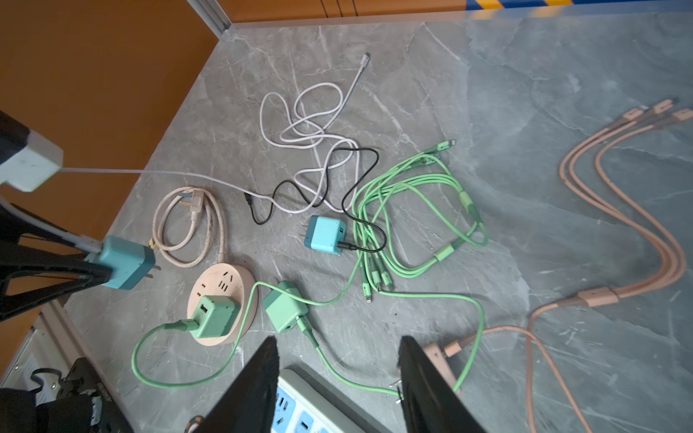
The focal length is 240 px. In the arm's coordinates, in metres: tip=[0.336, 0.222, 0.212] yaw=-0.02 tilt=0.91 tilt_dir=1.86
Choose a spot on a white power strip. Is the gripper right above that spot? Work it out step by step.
White power strip: pixel (304, 414)
Going straight down, the gripper lands at: (402, 325)
Error right in the picture ≈ -0.102 m
Error up in the picture ≈ -0.077 m
Picture right, in the arm's axes = (cos(yaw), sin(yaw)) = (cos(-0.02), sin(-0.02)) = (1.000, -0.020)
Picture up, in the arm's axes = (-sin(yaw), cos(yaw)) = (0.020, 1.000)
Move = error right × picture right + error up × picture up = -0.102 × (1.000, -0.020) + (-0.077) × (0.020, 1.000) = (-0.104, -0.075) m
Goal = tip + move = (0.336, 0.222) + (-0.104, -0.075) = (0.232, 0.147) m
Length of the move = √((-0.104)² + (-0.075)²) = 0.128 m
Lined up (within 0.02 m)? 0.128 ≥ 0.02, so no
